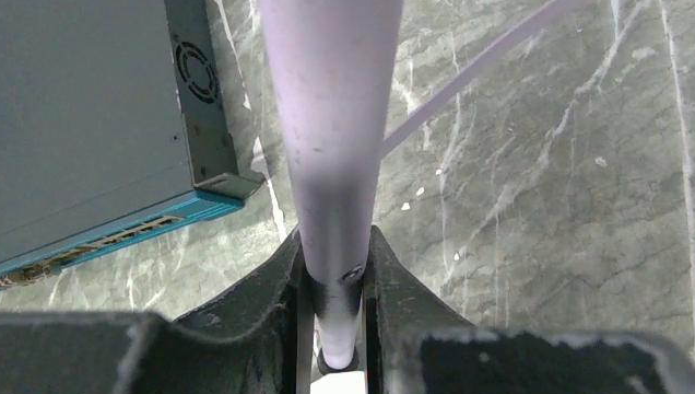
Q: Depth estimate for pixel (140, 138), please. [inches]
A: 9.9 in
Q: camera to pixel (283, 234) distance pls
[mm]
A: 263 mm
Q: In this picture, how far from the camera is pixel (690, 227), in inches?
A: 7.7 in
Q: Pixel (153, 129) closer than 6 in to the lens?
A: no
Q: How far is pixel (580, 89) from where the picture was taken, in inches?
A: 8.6 in
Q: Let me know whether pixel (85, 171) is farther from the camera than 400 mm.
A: no
